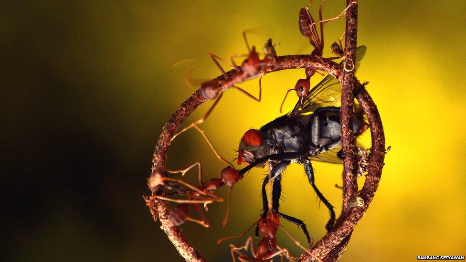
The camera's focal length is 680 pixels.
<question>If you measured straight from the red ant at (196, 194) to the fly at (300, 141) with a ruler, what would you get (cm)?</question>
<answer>Roughly 1.1 cm</answer>
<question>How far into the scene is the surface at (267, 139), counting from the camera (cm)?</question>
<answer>Roughly 6.0 cm</answer>
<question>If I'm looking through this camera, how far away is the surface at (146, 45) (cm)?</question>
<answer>Roughly 8.0 cm</answer>
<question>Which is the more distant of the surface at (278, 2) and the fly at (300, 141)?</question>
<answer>The surface at (278, 2)</answer>
